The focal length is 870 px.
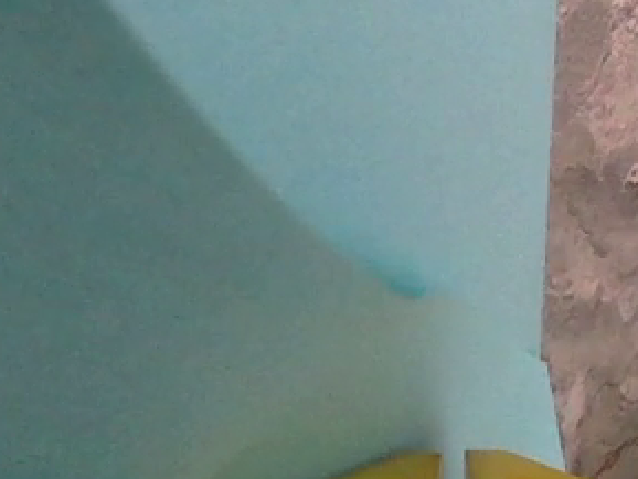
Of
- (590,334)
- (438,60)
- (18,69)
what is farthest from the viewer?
(590,334)

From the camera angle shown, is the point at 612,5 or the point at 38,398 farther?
the point at 612,5

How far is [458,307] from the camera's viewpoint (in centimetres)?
9.3

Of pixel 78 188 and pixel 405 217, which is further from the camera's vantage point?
pixel 405 217

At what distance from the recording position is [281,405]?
0.255ft

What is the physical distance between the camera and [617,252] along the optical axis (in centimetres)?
11.7

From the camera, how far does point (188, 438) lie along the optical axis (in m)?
0.072

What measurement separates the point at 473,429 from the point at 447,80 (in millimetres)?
42

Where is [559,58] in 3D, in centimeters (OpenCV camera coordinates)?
(2.7, -2.0, 9.5)

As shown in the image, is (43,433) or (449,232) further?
(449,232)

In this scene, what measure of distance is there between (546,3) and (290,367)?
0.152 ft

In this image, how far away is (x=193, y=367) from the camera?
71 mm

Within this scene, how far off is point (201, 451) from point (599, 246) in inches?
2.48

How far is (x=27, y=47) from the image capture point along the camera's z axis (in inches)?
2.19

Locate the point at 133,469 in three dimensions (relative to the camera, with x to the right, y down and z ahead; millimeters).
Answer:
(-14, 17, 70)

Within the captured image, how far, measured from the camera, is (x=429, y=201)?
8.5cm

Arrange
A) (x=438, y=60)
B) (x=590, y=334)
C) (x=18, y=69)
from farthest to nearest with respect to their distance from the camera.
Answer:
(x=590, y=334)
(x=438, y=60)
(x=18, y=69)

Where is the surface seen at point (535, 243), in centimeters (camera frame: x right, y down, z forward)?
(2.6, 0.1, 10.1)

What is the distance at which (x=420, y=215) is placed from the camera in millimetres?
85

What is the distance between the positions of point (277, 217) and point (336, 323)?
0.013 metres

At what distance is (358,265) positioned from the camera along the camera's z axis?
0.080 m

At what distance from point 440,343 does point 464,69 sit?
0.095 ft
